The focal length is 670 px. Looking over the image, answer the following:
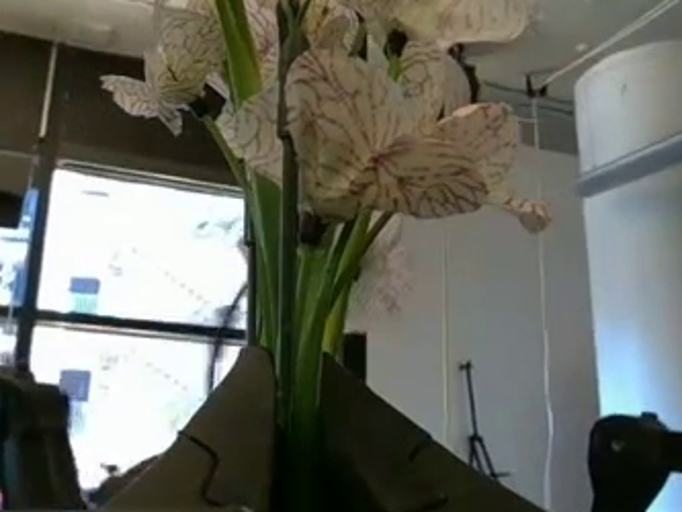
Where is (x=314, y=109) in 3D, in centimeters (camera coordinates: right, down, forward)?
(-0.4, -2.2, 10.0)

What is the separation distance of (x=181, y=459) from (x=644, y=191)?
11.982 feet

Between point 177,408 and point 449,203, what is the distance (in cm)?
348.8

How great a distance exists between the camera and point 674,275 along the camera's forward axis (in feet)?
10.620

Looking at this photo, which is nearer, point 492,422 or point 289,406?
point 289,406

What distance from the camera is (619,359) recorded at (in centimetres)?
328.1

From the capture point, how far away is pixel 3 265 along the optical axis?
3121 mm

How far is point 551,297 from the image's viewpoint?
12.432 ft

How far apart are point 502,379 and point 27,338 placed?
2.455 m

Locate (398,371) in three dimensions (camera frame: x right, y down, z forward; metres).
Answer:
(0.282, 0.600, 3.524)

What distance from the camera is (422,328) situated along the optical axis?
3613mm

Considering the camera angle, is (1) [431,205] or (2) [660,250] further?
(2) [660,250]

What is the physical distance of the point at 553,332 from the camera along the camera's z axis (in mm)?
3718

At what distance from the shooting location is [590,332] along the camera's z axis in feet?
12.361

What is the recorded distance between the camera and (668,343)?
316.0 cm

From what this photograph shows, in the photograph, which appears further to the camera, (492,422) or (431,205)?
(492,422)

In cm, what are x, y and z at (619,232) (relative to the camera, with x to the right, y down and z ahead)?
(131.4, -11.2, 344.2)

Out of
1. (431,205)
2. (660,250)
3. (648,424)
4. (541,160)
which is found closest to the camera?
(431,205)

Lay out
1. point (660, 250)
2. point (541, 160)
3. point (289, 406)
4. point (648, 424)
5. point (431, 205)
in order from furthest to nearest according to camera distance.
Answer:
1. point (541, 160)
2. point (660, 250)
3. point (648, 424)
4. point (431, 205)
5. point (289, 406)

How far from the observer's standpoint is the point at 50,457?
1.270 feet

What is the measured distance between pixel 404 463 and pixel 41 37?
3.773 m

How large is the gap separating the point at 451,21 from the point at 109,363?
3.436m

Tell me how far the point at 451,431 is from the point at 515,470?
14.36 inches
